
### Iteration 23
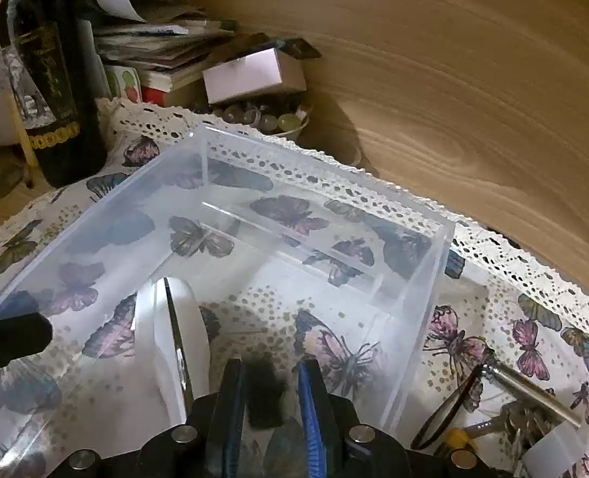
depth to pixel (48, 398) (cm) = 13.3

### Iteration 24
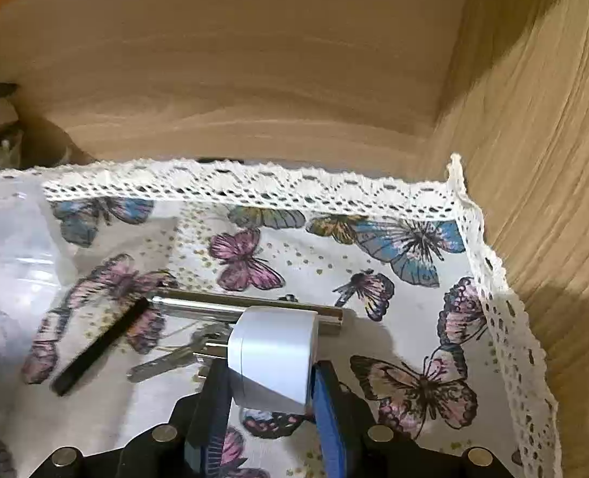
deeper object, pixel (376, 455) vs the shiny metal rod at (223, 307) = shiny metal rod at (223, 307)
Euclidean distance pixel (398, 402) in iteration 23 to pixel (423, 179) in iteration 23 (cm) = 27.4

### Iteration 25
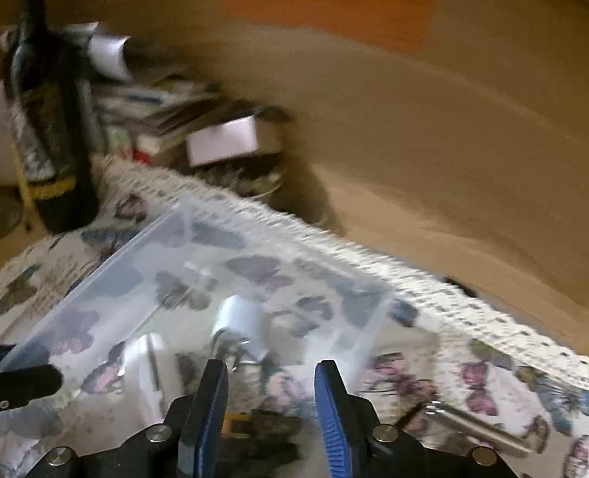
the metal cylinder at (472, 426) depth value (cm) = 20.2
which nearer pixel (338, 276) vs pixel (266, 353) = pixel (266, 353)
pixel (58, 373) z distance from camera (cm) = 12.9
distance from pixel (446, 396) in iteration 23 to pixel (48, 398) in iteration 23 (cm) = 23.6
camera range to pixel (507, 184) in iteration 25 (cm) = 28.3
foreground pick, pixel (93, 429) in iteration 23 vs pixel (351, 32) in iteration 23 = pixel (93, 429) in iteration 23
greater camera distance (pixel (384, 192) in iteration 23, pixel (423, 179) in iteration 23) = pixel (423, 179) in iteration 23
